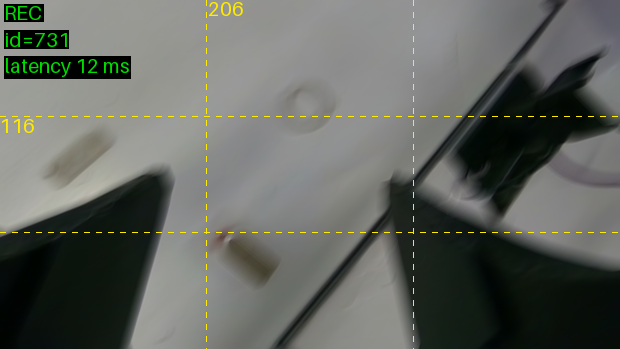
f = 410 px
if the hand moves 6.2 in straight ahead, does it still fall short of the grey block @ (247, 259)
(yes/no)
No
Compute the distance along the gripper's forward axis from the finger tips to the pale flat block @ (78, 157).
~5.2 in
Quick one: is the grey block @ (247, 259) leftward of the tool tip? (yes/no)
Yes
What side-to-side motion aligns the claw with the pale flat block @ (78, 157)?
7.2 in left
